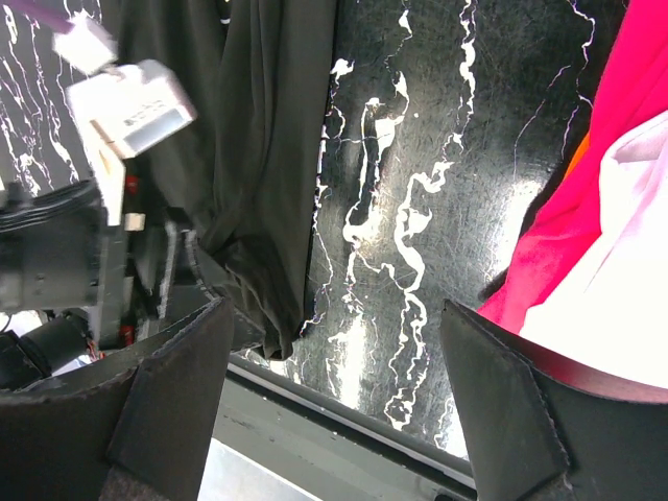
Query: nearer the camera? pixel (149, 433) or the black shirt at pixel (261, 157)
[A] the black shirt at pixel (261, 157) [B] pixel (149, 433)
Result: [B]
Query: Straight-line distance, pixel (411, 44) to the black shirt at pixel (261, 157)?
[A] 189 millimetres [B] 415 millimetres [C] 127 millimetres [D] 280 millimetres
Result: [C]
Query: i need the depth for pixel (411, 44)
[A] 409 millimetres [B] 230 millimetres
Result: [B]
Query: is pixel (620, 358) nearer to camera compared to pixel (476, 170)
[A] Yes [B] No
Result: [A]
Query: I want the one farther from the camera, pixel (594, 140) or pixel (391, 433).
[A] pixel (391, 433) [B] pixel (594, 140)
Result: [A]
Query: How far from pixel (149, 433) is pixel (620, 358)?
[A] 353 millimetres [B] 187 millimetres [C] 1261 millimetres [D] 668 millimetres
Result: [B]
